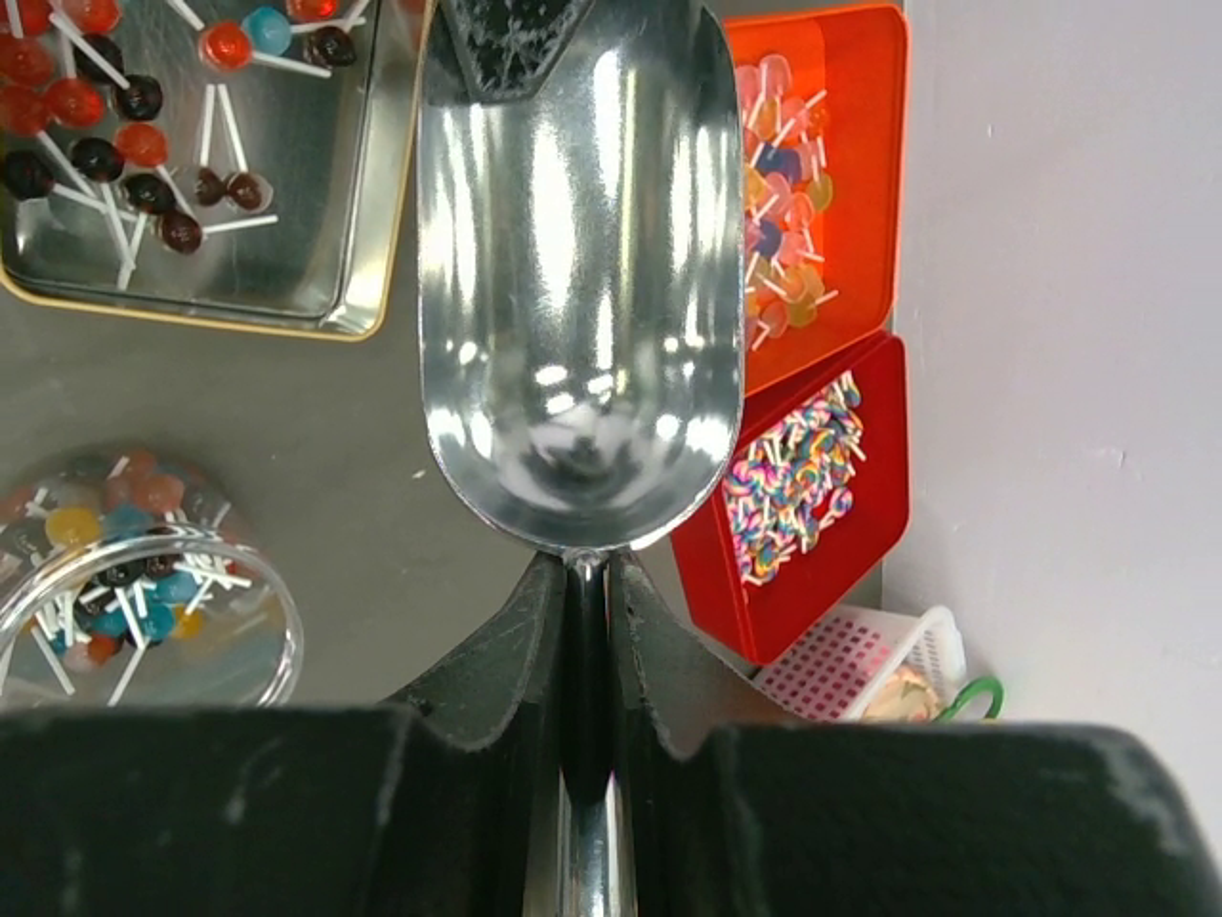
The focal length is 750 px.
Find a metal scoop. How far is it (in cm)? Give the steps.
Position in the image: (579, 205)
Opposite edges: (421, 345), (739, 345)
Span in pixels = 739 - 421 = 318 px
Real span ≈ 5.6 cm
Distance from the camera = focal length × real span / span in pixels = 750 × 5.6 / 318 = 13.2 cm
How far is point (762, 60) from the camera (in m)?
0.411
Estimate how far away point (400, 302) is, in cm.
33.5
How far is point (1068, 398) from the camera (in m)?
0.509
